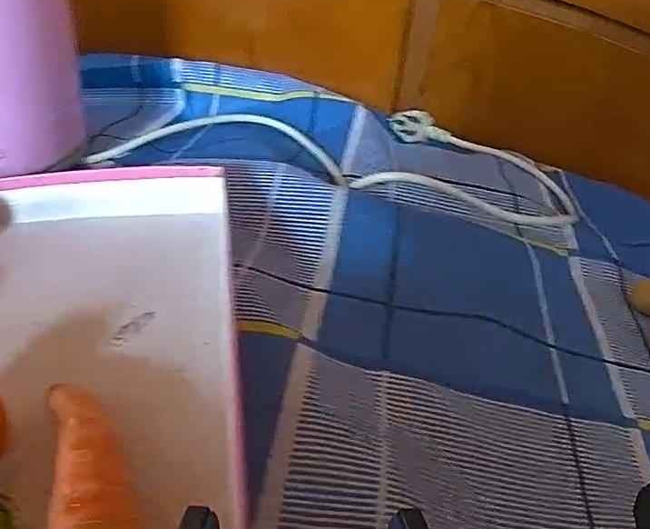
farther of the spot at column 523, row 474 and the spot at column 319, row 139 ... spot at column 319, row 139
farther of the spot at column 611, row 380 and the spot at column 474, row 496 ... spot at column 611, row 380
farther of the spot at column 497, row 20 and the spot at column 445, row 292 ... spot at column 497, row 20
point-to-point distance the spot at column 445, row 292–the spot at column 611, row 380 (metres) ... 0.10
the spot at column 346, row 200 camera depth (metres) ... 0.34
